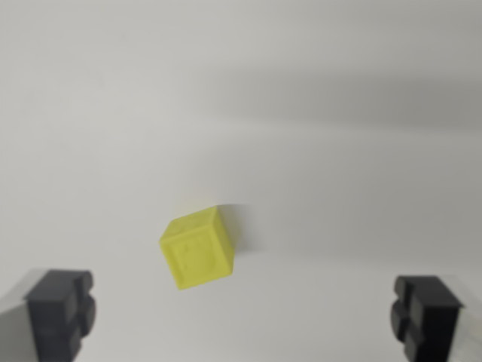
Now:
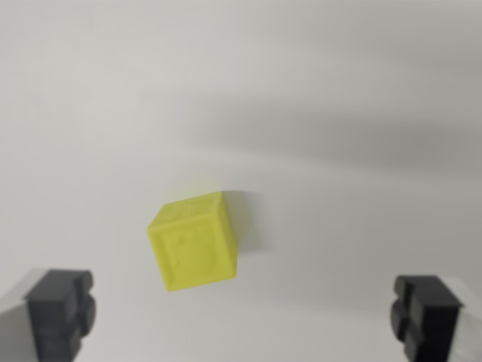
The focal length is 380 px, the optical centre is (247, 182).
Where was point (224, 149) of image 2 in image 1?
[215, 171]
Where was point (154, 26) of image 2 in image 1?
[150, 80]
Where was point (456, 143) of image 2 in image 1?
[404, 150]
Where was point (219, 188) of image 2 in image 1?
[215, 203]
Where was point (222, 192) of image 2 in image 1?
[217, 206]
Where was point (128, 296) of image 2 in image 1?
[149, 298]
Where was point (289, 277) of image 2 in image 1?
[279, 271]
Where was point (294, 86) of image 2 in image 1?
[267, 116]
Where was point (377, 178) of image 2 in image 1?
[342, 184]
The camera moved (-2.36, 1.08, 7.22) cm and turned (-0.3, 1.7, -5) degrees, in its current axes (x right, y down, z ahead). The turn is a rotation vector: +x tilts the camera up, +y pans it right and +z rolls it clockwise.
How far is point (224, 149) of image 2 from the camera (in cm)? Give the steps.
Match in image 1: (215, 171)
Lens distortion: small
With the camera's turn undone = (215, 171) rotated by (0.3, -1.7, 5) degrees = (205, 166)
Disparity in x = 205 - 224 = -19 px
Pixels from centre = 205 - 247 = -42 px
Depth = (focal length · move right - pixels from centre · move ahead) / disparity = (380 · (-2.36) - (-42) · 7.22) / (-19) = (-896.8 - (-303.24)) / (-19) = -593.56 / (-19) = 31.2 cm
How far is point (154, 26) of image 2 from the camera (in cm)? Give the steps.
Match in image 1: (150, 80)
Lens distortion: small
With the camera's turn undone = (150, 80) rotated by (0.3, -1.7, 5) degrees = (147, 68)
Disparity in y = 68 - 26 = 42 px
Pixels from centre = 68 - 182 = -114 px
Depth = (focal length · move down - pixels from centre · move ahead) / disparity = (380 · 1.08 - (-114) · 7.22) / 42 = (410.4 - (-823.08)) / 42 = 1233.48 / 42 = 29.4 cm
